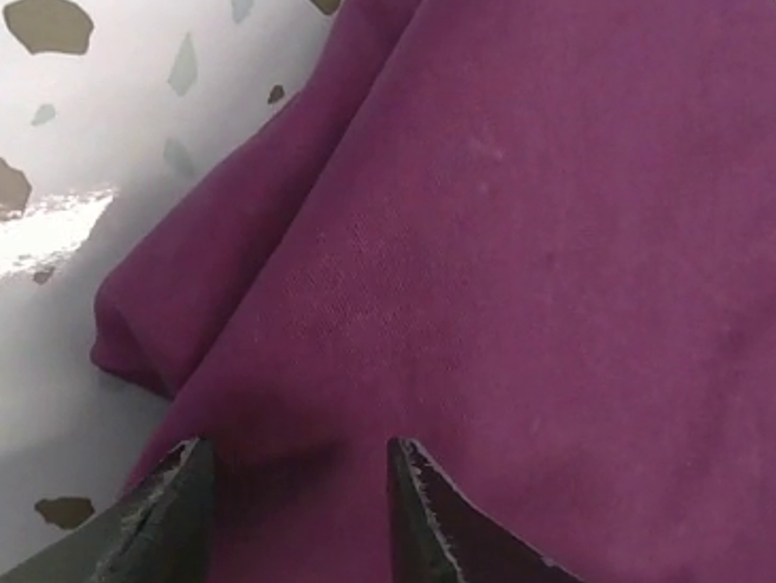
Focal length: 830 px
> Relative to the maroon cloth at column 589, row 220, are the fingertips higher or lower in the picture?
In the picture, the fingertips appear lower than the maroon cloth at column 589, row 220.
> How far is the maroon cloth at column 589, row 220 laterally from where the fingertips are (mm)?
Probably 64 mm right.
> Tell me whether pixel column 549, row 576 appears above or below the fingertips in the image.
Pixel column 549, row 576 appears below the fingertips in the image.
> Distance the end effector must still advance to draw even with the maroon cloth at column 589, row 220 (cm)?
Close to 6.0 cm.
